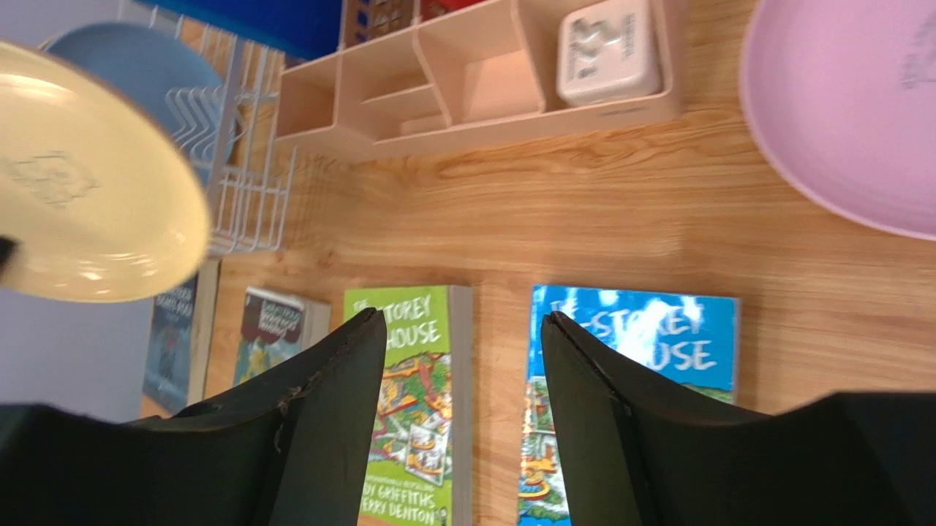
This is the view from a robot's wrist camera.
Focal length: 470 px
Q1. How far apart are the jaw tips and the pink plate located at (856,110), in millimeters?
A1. 253 millimeters

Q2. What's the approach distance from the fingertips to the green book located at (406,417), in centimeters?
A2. 7 centimeters

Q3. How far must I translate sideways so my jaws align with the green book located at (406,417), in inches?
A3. Left: 2 inches

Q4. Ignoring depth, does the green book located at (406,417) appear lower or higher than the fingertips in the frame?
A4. Lower

